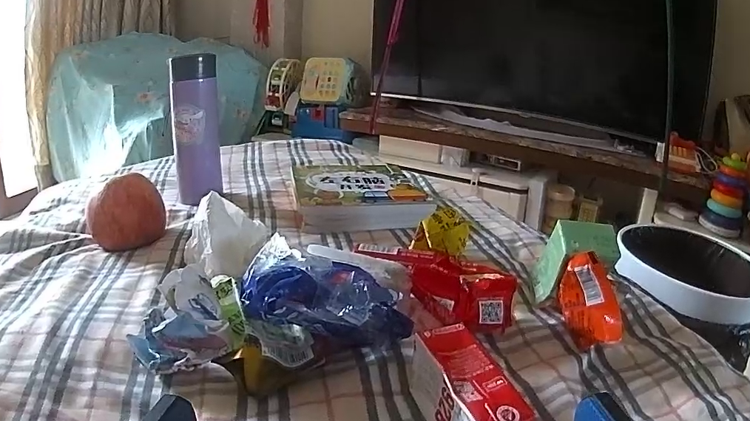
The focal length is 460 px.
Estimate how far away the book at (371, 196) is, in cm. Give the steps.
Real size: about 16.1 cm
Edges: (295, 198), (429, 195)
Apparent size = sqrt((429 - 295)^2 + (198 - 195)^2) = 134 px
Distance = focal length * real size / apparent size = 460 * 16.1 / 134 = 55.3 cm
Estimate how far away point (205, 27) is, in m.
2.167
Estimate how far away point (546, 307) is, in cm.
36.8
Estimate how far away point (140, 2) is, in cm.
197.6
